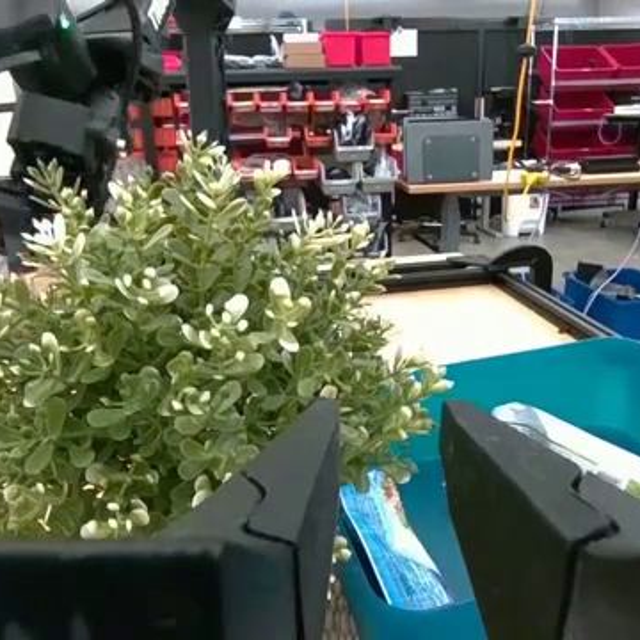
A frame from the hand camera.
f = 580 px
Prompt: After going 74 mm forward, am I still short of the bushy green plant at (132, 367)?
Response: No.

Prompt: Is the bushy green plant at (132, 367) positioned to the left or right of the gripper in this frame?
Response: left

